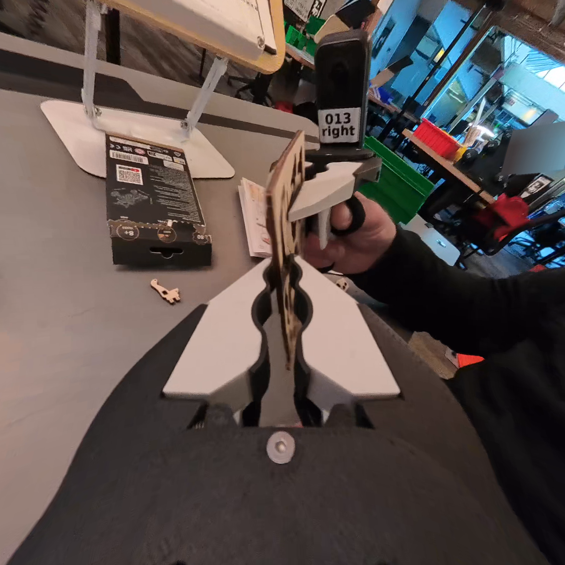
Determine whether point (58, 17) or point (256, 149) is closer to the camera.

Point (256, 149)

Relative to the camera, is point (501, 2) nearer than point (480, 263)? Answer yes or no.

Yes

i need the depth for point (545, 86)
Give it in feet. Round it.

16 feet

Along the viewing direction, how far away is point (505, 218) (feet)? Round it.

7 feet

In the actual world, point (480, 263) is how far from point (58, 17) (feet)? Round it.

17 feet

